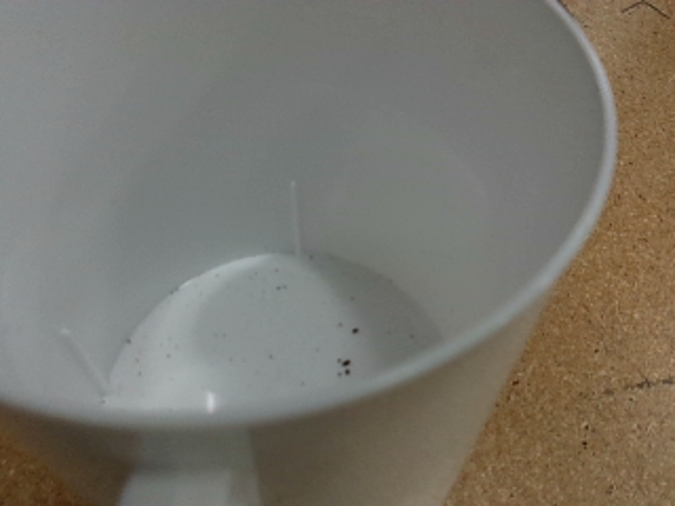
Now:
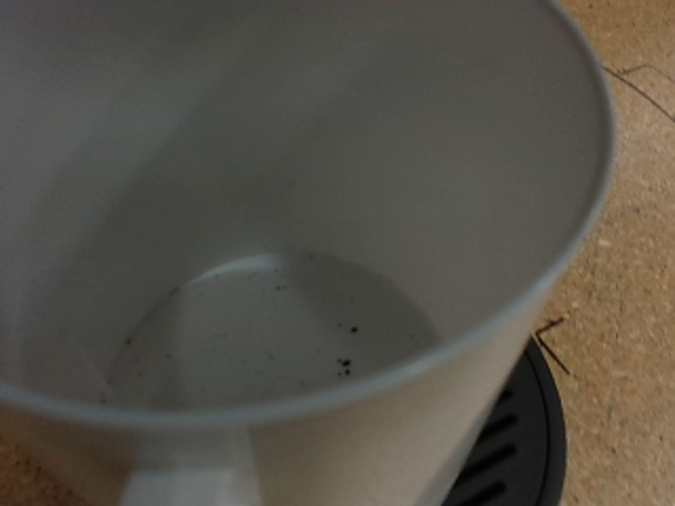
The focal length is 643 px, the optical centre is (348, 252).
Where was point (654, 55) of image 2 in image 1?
out of view
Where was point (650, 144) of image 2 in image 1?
out of view
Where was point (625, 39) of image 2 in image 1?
out of view
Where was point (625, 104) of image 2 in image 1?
out of view
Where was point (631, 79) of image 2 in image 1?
out of view
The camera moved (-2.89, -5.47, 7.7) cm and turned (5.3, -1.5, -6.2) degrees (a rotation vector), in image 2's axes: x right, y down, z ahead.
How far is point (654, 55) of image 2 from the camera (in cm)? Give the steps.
Match in image 1: out of view, so can't triangulate
Depth by eye ≈ 35.1 cm
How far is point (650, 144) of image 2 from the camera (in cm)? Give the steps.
Match in image 1: out of view, so can't triangulate
Depth by eye ≈ 30.4 cm
